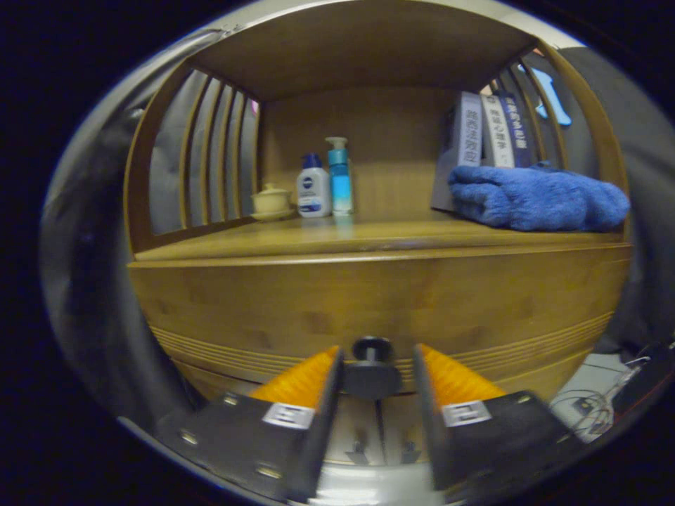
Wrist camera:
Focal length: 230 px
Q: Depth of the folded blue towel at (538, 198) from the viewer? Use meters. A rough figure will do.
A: 0.13 meters
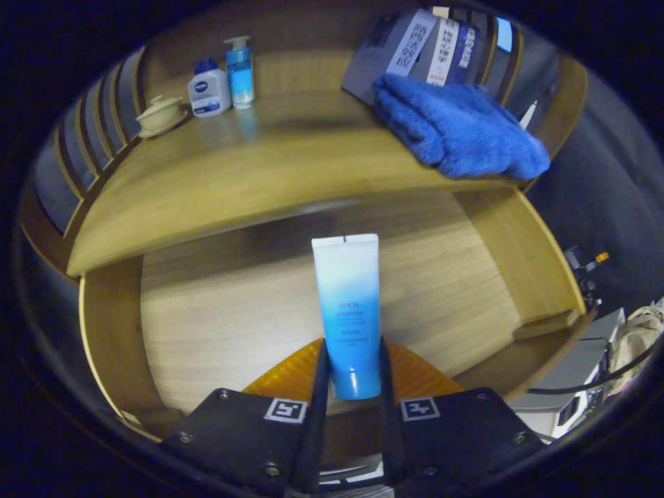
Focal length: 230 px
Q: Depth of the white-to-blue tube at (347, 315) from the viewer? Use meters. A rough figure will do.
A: 0.12 meters
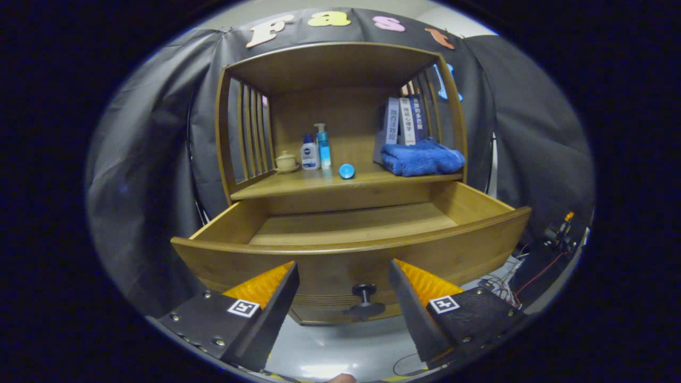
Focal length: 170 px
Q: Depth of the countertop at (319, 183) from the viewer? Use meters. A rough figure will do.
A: 0.35 meters
